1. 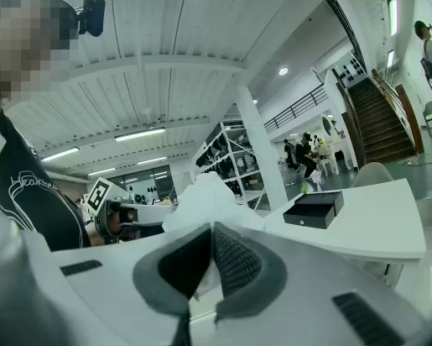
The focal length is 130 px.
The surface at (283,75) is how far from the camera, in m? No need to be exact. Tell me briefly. Depth: 5.2 m.
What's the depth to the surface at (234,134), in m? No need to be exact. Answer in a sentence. The surface at (234,134) sits about 2.5 m away.
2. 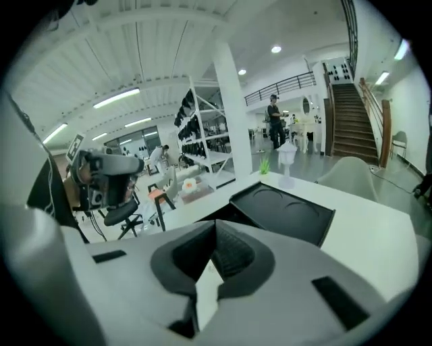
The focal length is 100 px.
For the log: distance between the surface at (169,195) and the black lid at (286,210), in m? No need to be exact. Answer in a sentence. It comes to 1.0 m.
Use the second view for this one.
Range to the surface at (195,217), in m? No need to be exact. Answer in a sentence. It's 0.4 m away.
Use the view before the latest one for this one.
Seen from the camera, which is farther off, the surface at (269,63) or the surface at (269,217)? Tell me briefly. Looks like the surface at (269,63).
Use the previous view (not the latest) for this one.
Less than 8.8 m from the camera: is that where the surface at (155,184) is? yes
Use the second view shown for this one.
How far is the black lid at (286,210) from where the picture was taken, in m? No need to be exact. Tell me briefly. Somewhere near 0.2 m.
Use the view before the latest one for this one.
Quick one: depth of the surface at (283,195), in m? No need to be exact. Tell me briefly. About 2.0 m.
